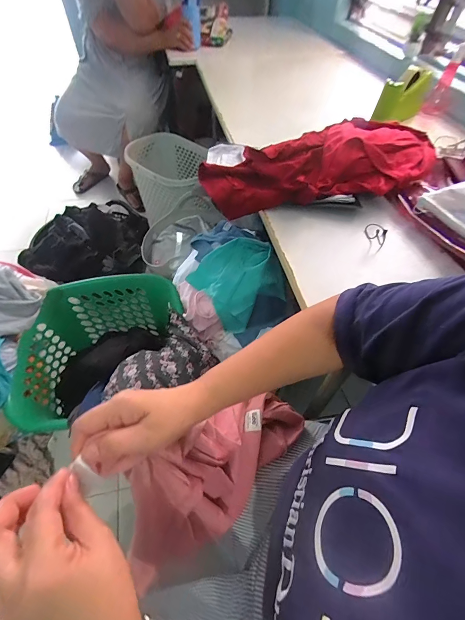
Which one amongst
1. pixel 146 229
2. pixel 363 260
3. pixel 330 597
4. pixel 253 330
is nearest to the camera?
pixel 330 597

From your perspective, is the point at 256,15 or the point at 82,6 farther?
the point at 256,15

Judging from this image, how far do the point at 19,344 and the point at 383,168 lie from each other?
2.878 ft

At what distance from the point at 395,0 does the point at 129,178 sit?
128.7 centimetres

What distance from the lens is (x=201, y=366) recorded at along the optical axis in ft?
2.130

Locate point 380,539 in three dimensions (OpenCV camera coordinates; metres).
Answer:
(0.101, 0.158, 0.208)

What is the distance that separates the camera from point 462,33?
135.8 cm

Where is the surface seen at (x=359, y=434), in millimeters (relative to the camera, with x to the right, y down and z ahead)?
(114, 112, 272)

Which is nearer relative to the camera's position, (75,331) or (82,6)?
(75,331)

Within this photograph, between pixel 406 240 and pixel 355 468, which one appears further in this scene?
pixel 406 240

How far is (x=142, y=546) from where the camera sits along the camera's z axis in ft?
1.102

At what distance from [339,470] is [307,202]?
500 mm

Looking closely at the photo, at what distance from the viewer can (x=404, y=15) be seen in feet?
3.421

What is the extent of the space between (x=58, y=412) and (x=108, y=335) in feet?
0.926

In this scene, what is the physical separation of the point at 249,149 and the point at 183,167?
945 millimetres

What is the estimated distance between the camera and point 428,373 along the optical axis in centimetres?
25.8

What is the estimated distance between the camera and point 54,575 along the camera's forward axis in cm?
19.4

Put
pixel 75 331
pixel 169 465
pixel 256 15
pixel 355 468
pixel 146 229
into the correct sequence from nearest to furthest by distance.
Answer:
pixel 355 468 → pixel 169 465 → pixel 75 331 → pixel 146 229 → pixel 256 15

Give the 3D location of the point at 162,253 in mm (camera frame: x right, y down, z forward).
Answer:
(-271, -219, 1177)

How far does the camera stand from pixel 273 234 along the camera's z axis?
577 mm

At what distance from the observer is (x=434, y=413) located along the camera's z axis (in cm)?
22.9

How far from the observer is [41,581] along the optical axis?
7.46 inches

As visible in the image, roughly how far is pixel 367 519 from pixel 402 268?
424 mm
